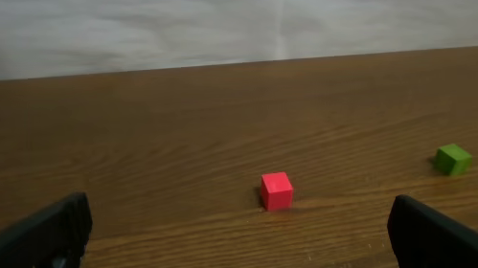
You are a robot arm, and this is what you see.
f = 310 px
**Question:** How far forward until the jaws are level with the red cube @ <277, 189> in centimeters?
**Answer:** around 17.0 cm

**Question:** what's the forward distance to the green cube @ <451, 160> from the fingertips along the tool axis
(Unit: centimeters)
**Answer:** around 24.0 cm

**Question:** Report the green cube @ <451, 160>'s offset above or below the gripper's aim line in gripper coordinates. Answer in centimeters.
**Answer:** down by 15.4 cm

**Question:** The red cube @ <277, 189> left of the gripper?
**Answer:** no

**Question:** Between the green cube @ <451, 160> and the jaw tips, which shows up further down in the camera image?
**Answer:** the jaw tips

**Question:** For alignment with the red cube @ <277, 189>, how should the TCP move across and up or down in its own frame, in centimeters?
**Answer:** right by 3.1 cm / down by 14.7 cm

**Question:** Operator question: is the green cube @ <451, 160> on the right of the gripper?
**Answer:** yes

